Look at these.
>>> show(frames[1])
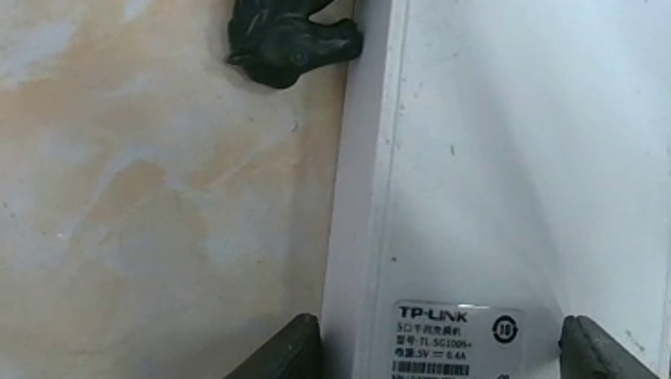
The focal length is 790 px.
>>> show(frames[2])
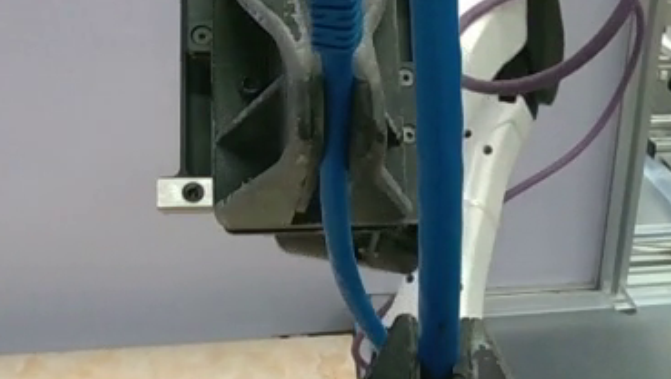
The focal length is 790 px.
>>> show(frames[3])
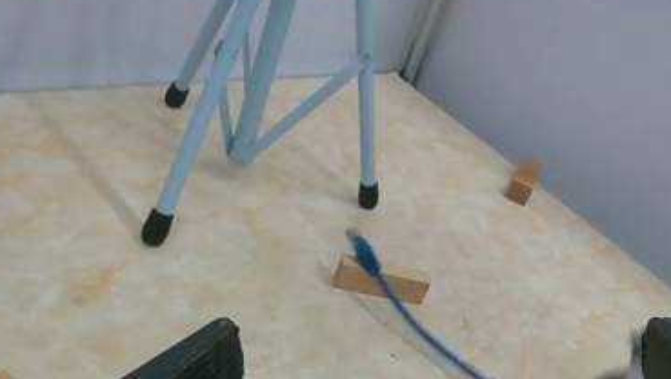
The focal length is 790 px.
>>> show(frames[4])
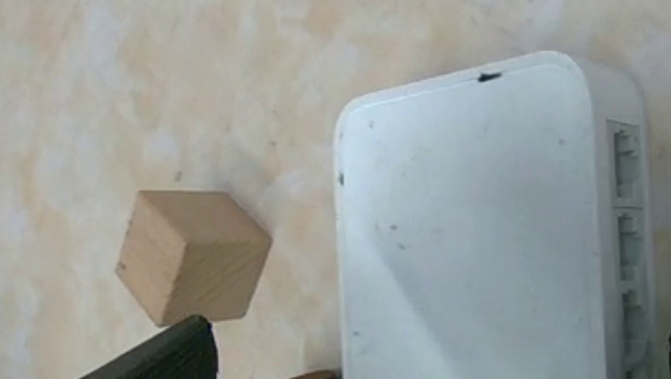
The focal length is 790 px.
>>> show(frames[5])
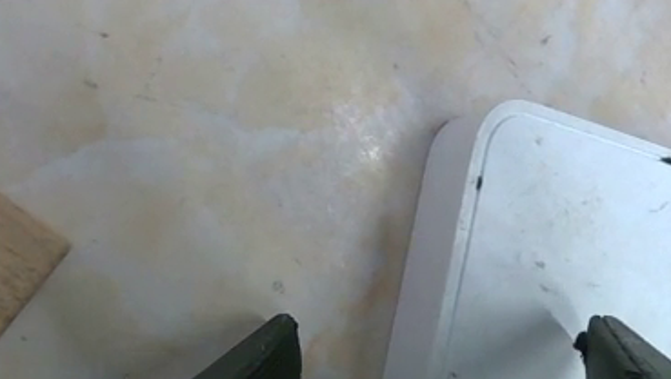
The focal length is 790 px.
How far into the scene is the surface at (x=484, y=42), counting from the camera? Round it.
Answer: 7 inches
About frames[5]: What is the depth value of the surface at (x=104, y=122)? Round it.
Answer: 6 inches
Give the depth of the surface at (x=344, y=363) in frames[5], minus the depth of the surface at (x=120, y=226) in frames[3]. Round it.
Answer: -18 inches
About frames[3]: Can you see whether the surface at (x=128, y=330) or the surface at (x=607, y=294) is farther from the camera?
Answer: the surface at (x=607, y=294)
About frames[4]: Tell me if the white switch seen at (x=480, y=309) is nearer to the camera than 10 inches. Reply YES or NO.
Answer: YES
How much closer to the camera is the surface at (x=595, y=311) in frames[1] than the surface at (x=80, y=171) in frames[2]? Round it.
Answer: 26 inches
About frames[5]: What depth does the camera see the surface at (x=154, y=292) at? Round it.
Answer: 6 inches
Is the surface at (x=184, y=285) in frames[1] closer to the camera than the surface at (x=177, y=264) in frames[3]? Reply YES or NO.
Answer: YES
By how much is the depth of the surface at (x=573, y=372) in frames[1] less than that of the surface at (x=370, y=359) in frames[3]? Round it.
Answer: 18 inches
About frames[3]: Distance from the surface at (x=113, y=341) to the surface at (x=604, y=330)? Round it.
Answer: 17 inches
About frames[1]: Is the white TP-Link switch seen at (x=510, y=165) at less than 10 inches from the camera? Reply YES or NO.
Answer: YES
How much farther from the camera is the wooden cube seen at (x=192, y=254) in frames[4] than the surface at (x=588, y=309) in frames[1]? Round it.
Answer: 3 inches
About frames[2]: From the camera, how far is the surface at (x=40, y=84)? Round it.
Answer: 31 inches
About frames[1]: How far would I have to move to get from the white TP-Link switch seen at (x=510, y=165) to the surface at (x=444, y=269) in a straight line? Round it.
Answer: 1 inch
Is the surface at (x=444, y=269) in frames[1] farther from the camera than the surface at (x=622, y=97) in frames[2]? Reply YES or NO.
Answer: NO
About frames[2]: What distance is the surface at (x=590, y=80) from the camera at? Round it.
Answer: 31 inches
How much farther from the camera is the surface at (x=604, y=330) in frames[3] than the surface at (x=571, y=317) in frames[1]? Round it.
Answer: 22 inches
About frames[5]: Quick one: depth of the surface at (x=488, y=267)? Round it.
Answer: 6 inches
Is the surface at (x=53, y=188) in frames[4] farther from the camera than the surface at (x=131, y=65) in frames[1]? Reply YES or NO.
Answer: YES
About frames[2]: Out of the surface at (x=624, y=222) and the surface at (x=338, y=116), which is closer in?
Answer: the surface at (x=338, y=116)
